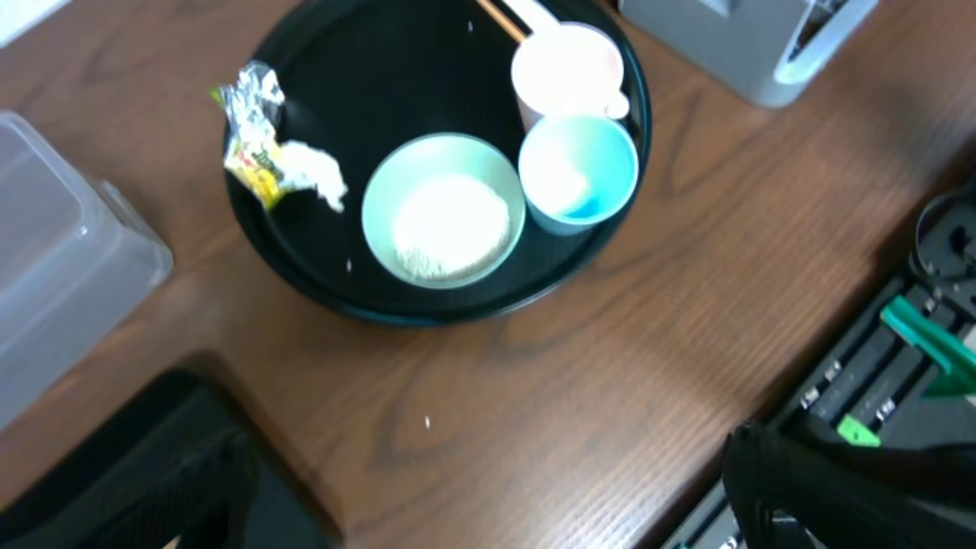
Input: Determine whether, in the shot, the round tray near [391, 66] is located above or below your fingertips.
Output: Above
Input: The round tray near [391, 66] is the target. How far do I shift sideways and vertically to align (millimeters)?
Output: 93 mm to the left, 45 mm up
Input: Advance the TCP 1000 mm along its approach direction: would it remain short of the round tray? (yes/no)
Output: No
